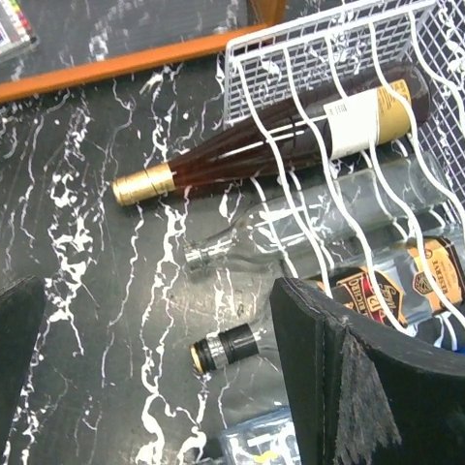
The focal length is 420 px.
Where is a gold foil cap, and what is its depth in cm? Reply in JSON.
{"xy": [149, 183], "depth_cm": 42.5}
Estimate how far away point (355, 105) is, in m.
0.39
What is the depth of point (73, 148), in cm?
49.3
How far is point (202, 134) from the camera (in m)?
0.49
